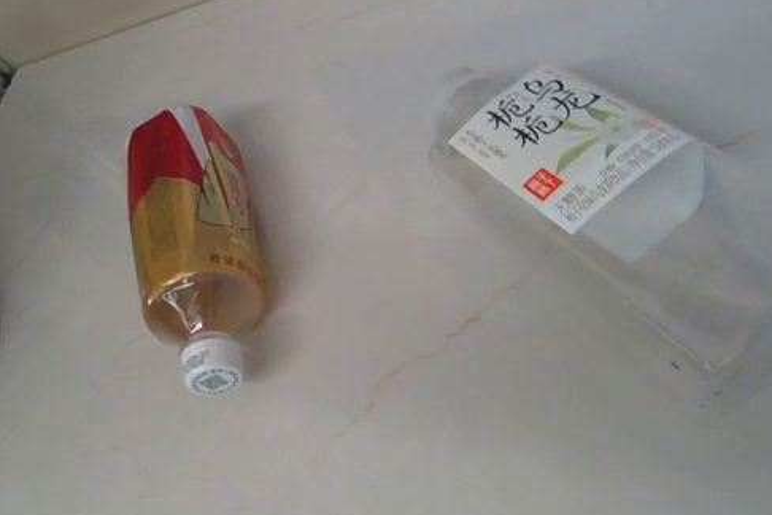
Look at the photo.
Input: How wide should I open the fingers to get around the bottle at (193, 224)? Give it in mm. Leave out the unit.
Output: 67
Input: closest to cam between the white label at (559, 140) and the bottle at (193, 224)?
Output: white label
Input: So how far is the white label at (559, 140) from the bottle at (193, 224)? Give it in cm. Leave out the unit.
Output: 18.1
